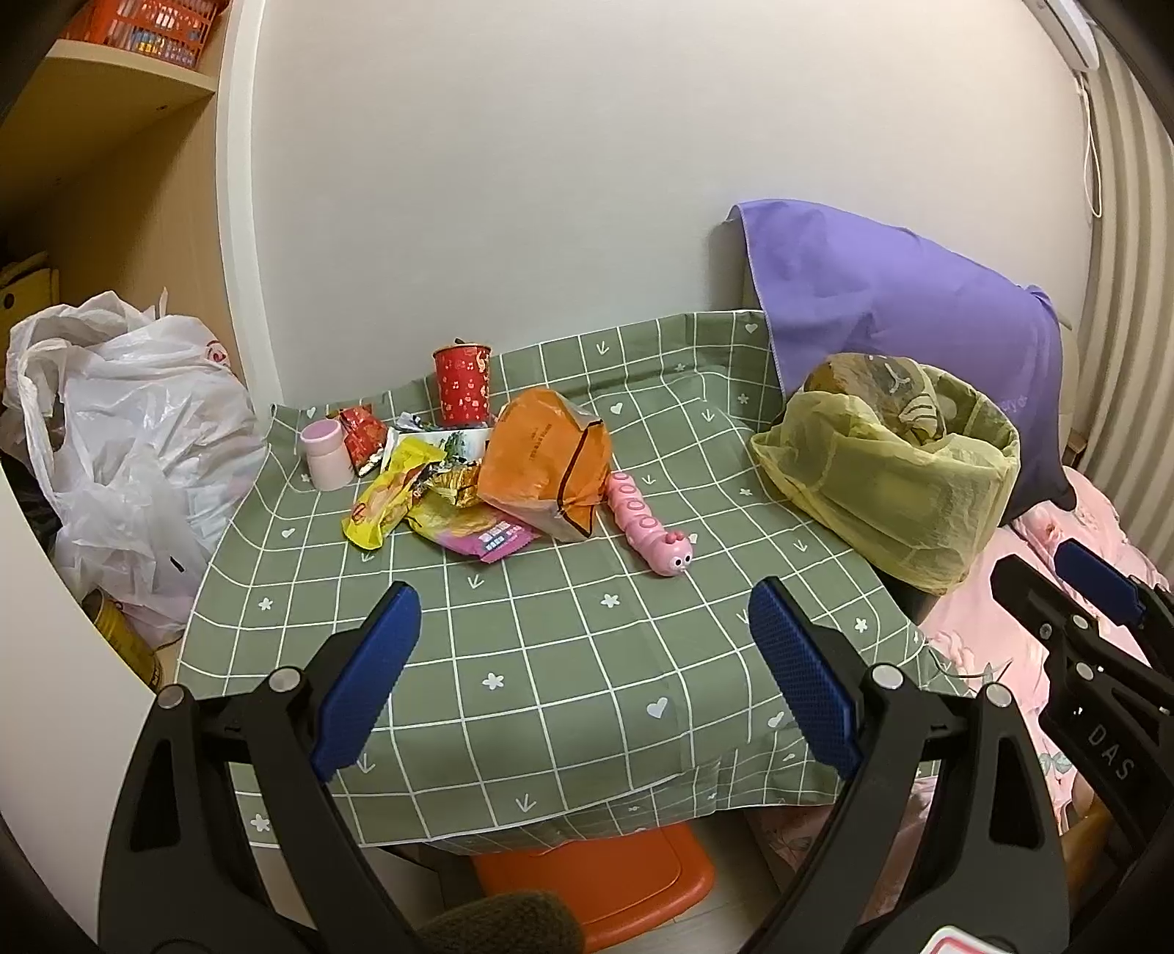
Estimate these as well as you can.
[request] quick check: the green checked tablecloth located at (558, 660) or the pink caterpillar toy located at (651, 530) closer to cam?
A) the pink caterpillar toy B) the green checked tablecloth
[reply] B)
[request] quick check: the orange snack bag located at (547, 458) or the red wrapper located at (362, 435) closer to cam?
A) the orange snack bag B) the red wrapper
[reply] A)
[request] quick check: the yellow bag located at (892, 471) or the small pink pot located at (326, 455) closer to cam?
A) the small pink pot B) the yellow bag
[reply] B)
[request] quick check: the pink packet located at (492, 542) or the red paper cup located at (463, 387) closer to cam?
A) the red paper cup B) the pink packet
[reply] B)
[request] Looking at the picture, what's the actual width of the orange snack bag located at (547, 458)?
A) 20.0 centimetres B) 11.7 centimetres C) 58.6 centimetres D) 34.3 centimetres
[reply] B)
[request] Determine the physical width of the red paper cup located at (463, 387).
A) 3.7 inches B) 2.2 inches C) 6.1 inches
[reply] B)
